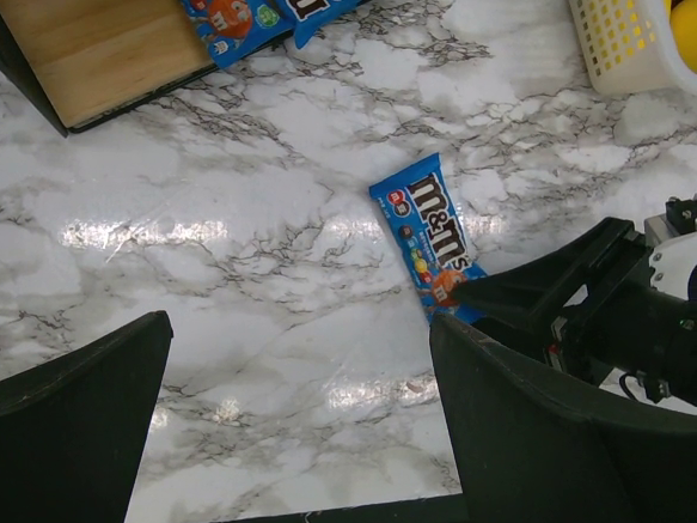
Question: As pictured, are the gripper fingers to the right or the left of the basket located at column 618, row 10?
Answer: left

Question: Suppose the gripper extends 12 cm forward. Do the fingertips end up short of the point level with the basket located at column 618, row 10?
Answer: yes

